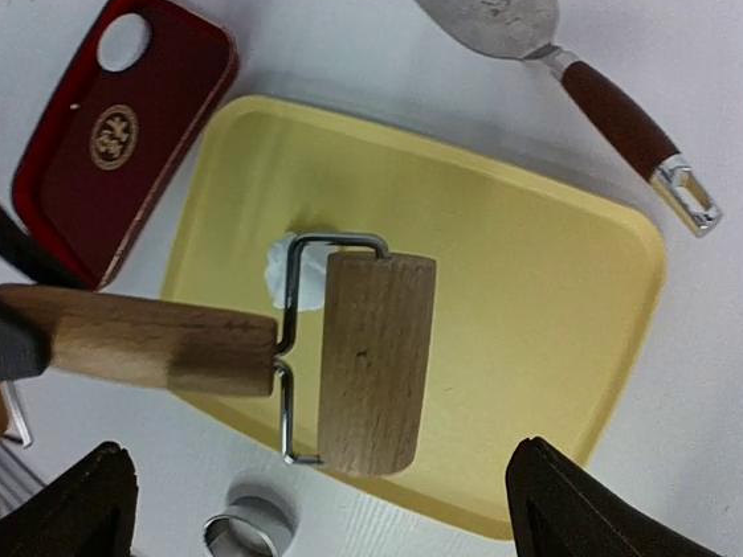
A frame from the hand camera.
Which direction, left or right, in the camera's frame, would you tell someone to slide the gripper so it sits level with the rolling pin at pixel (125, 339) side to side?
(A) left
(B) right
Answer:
(A)
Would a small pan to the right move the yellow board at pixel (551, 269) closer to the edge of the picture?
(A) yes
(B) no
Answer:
(B)
